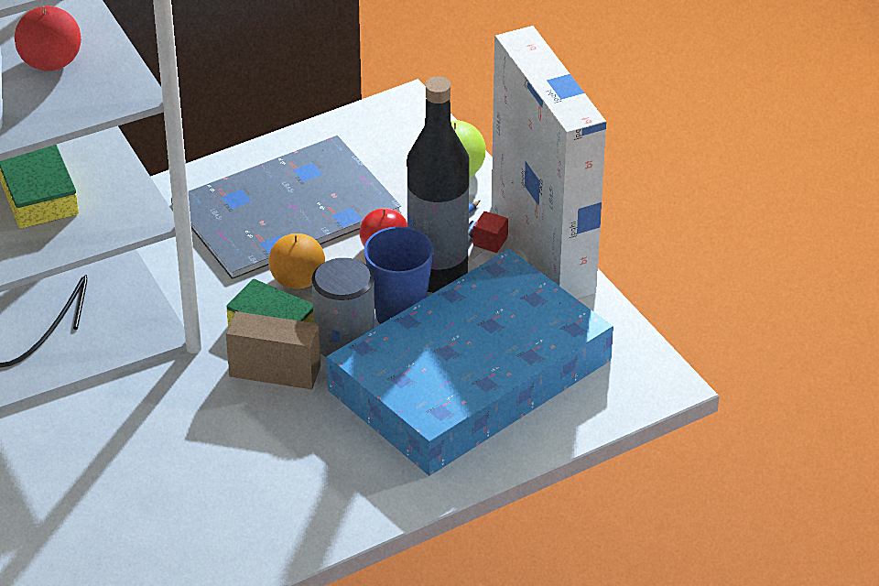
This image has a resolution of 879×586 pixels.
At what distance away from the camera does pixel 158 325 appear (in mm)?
3080

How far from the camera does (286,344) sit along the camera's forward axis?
116.92 inches

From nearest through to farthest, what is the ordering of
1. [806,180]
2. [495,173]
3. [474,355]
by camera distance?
[474,355], [495,173], [806,180]

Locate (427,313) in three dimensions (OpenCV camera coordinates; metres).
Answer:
(-0.015, 0.025, 3.026)

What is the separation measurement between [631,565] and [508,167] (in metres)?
0.86

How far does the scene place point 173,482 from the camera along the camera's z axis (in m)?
2.90

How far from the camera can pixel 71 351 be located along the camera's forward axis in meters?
3.05

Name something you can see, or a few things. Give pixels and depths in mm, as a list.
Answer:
- cube (490, 232): 3172 mm
- box (469, 360): 2967 mm

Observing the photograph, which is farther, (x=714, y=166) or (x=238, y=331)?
(x=714, y=166)

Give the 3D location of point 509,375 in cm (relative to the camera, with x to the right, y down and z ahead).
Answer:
(8.2, 9.7, 294.8)

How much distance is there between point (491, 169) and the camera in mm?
3314

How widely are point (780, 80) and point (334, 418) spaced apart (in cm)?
190.7

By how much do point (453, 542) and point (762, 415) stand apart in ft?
1.85

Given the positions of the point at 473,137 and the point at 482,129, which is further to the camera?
the point at 482,129

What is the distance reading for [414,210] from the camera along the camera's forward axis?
3062 mm

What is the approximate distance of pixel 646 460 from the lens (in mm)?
3935

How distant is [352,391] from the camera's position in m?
2.96

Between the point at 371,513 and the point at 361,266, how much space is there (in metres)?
0.32
